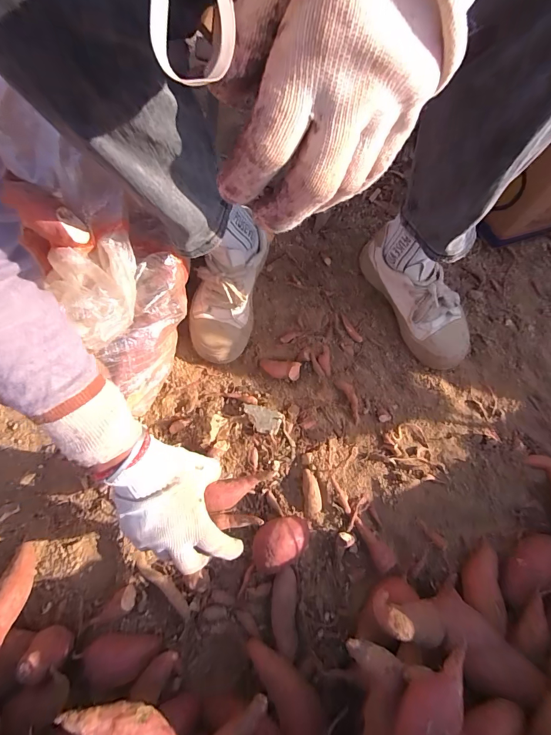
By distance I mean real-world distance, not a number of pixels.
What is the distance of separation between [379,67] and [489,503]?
53.1 cm

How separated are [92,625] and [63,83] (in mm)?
547

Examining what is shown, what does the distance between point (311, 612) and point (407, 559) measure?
139mm

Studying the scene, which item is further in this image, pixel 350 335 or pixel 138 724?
pixel 350 335

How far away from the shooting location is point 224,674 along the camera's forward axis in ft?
1.395

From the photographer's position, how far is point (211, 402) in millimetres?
537

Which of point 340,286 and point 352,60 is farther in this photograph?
point 340,286

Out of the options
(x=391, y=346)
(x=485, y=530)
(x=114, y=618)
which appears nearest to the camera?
(x=114, y=618)

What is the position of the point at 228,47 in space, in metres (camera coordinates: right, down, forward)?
(-0.018, -0.123, 0.139)

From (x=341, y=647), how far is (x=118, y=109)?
56.8 centimetres

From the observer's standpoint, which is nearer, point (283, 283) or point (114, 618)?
point (114, 618)

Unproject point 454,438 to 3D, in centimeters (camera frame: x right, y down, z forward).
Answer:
(26.0, 10.4, 52.7)

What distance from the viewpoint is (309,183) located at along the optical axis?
16.8 centimetres

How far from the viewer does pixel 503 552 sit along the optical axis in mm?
466

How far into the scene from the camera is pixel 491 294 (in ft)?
1.934

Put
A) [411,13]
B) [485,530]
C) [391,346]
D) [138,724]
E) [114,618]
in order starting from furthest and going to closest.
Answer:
[391,346] > [485,530] > [114,618] > [138,724] > [411,13]

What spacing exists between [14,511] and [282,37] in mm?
592

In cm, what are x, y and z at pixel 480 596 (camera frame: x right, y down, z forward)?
(24.0, 26.7, 42.4)

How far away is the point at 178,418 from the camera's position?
53.4 centimetres

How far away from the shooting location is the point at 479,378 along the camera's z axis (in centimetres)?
55.9

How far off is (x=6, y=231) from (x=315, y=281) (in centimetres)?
42.4

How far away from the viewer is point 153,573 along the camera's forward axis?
456mm

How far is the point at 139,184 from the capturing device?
0.310 meters
